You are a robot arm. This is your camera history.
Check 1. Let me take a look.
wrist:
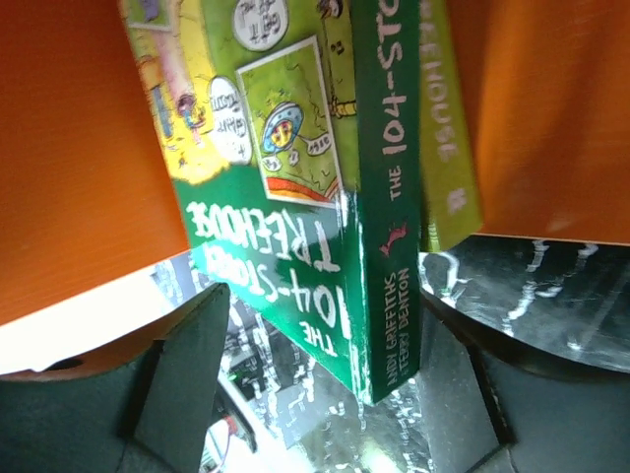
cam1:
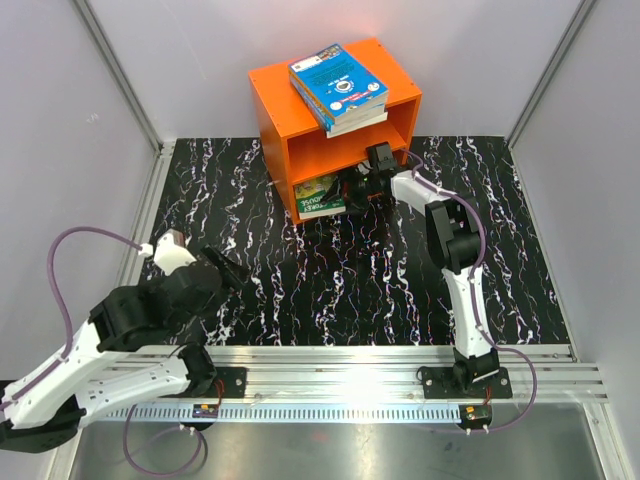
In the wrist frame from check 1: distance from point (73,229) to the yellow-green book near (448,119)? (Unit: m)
0.17m.
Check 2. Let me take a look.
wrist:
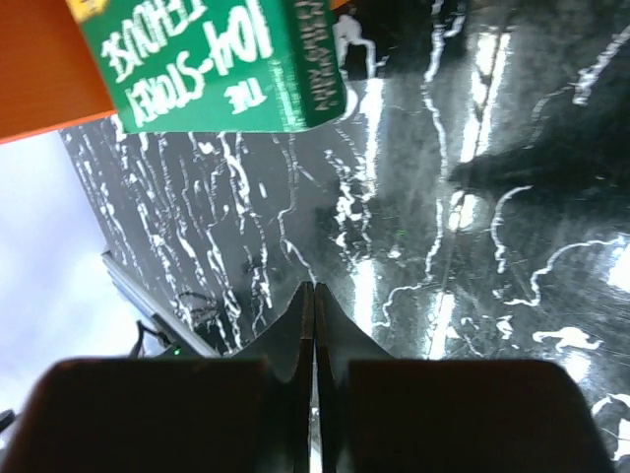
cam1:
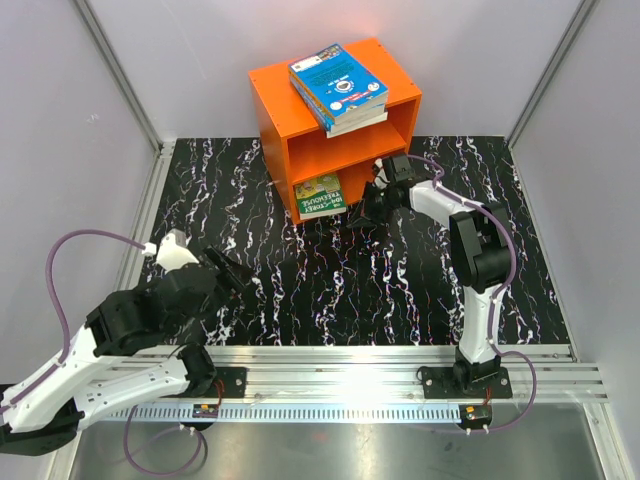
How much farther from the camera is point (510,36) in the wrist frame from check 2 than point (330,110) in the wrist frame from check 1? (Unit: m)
0.03m.
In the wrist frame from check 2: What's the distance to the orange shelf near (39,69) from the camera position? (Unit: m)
0.18m.
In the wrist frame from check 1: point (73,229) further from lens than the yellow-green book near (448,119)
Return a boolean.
True
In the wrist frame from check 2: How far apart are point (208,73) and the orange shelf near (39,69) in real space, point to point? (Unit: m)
0.11m.
